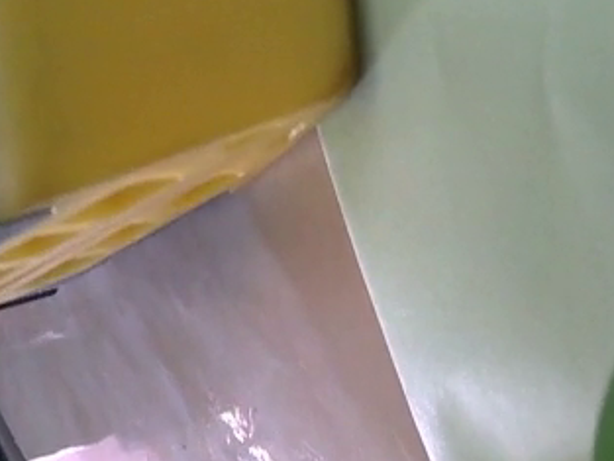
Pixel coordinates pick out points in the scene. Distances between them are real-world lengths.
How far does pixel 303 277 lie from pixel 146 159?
0.133 feet

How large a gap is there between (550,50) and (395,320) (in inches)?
1.55

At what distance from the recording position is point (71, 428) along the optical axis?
0.240 meters

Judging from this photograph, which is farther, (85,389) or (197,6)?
(85,389)

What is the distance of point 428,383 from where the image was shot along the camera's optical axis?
3.58 inches

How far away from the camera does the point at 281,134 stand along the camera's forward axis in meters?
0.091

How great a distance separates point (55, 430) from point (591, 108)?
0.759ft

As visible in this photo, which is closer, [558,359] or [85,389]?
[558,359]

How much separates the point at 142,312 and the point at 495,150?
0.365ft

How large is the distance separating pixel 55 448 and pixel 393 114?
0.214 m

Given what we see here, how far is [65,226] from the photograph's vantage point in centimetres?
8.6

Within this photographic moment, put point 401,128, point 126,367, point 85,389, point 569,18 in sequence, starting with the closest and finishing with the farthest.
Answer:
1. point 569,18
2. point 401,128
3. point 126,367
4. point 85,389

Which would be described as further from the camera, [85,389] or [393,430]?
[85,389]

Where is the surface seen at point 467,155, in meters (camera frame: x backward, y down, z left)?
(-0.079, -0.008, -0.017)

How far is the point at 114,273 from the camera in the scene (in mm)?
181

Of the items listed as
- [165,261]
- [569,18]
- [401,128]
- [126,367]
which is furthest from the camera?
[126,367]

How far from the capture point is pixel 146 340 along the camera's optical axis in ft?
0.565

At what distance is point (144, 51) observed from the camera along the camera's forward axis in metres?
0.076

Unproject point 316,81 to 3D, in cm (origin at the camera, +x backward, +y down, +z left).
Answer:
(-8.5, -1.6, -0.1)

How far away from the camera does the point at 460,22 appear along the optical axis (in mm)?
78

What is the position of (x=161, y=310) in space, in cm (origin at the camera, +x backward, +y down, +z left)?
(-16.1, 1.6, 2.9)

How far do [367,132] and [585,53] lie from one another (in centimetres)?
3.3

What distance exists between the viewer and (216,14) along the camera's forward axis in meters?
0.079
